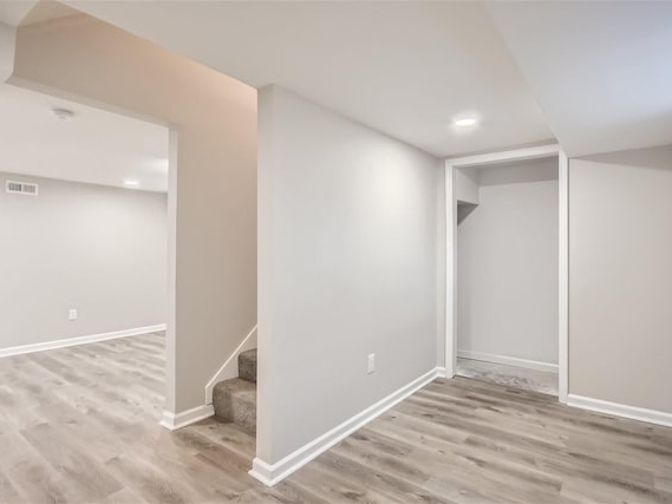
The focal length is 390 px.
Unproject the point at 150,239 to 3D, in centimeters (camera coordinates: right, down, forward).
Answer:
(-310, -22, 655)

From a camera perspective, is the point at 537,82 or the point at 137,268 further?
the point at 137,268

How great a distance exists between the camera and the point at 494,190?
4628 millimetres

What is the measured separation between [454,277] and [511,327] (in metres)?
1.11

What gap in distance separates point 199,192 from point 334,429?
6.60 feet

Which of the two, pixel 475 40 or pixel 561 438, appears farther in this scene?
pixel 561 438

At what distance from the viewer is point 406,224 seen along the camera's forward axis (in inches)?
140

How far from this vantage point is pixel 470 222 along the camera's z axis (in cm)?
480

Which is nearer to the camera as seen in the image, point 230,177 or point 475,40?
point 475,40

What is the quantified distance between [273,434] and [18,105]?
2.91 m

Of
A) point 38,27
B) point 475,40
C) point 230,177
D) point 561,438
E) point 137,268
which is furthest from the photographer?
point 137,268

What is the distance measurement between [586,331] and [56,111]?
179 inches

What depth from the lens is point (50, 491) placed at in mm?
2136

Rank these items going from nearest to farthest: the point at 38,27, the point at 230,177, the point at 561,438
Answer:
the point at 38,27 < the point at 561,438 < the point at 230,177

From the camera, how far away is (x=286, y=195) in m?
2.30

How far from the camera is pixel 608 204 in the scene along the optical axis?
10.3 feet

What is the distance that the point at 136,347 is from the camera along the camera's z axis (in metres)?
5.45

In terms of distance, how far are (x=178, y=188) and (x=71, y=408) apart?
2.08 metres

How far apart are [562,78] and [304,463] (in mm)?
2518

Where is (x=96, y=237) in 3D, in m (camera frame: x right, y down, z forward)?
(-3.60, -0.21, 5.90)

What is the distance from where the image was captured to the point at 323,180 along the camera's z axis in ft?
8.42

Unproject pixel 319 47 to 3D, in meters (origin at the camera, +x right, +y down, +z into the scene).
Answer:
(-0.08, -0.95, 1.81)

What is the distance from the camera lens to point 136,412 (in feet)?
10.3
